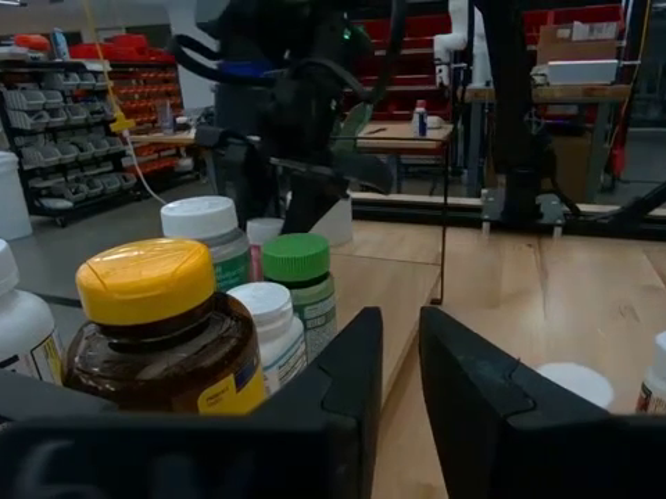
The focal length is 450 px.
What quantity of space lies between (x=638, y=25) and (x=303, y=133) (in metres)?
3.65

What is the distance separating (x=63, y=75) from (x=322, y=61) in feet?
14.12

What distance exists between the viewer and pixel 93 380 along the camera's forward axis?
0.16m

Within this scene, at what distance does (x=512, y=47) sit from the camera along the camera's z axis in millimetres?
570

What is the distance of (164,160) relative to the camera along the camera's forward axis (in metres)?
4.22

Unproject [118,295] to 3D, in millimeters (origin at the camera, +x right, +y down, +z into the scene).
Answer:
(-71, 16, 155)

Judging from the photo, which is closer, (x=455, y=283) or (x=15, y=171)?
(x=455, y=283)

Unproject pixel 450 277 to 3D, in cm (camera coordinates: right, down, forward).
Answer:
(15.0, 3.6, 56.4)

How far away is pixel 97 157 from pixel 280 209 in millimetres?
4270

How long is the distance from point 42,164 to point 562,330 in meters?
4.30

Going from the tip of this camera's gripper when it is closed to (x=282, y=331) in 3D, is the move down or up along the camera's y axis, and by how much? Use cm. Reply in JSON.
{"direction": "down", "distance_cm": 2.6}

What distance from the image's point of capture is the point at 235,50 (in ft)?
1.18

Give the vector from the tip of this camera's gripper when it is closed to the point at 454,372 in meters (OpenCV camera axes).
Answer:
(0.003, 0.001, -0.032)

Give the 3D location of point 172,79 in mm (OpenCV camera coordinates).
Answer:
(-1472, -1571, 4270)

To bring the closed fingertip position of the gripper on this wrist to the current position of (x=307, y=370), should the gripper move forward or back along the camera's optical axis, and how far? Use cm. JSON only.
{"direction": "back", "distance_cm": 3.6}

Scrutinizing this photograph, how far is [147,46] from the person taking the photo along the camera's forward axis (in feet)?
13.38

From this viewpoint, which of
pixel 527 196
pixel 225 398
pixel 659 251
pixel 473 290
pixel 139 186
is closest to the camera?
pixel 225 398

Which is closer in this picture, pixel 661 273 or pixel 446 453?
pixel 446 453

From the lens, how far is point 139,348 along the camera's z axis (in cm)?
16.5

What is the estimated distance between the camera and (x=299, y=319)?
27.1cm

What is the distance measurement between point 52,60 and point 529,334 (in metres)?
4.43

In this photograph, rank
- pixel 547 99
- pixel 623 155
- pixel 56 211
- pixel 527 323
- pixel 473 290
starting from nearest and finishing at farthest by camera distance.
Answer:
pixel 527 323 → pixel 473 290 → pixel 547 99 → pixel 623 155 → pixel 56 211

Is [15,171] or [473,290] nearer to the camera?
[473,290]

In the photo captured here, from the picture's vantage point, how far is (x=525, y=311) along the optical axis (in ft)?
1.56

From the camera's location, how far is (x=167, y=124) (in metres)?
2.87

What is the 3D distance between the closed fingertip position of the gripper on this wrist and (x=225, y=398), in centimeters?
9.4

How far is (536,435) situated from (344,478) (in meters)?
0.02
